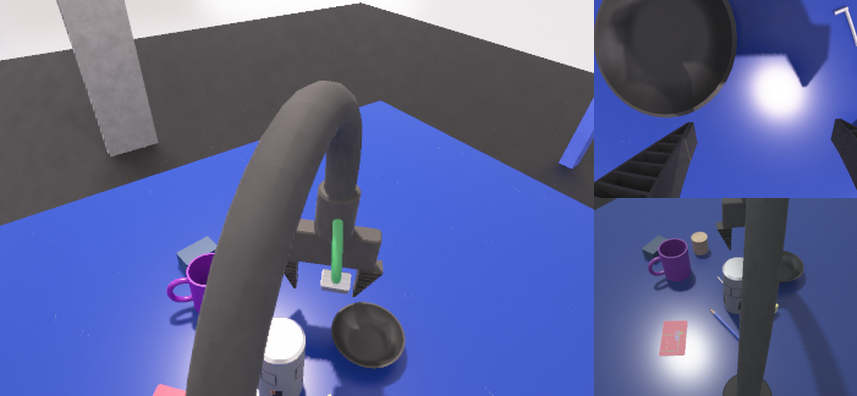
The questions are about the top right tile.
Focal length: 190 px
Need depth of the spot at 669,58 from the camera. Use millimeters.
I'd say 148 millimeters.
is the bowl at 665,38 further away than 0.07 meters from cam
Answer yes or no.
Yes.
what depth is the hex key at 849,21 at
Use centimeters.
About 12.2 centimeters.
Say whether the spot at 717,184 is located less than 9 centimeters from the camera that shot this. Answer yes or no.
No.
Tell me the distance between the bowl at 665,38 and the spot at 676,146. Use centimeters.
approx 8.9 centimeters
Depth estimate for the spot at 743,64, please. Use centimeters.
Estimated at 14.9 centimeters.
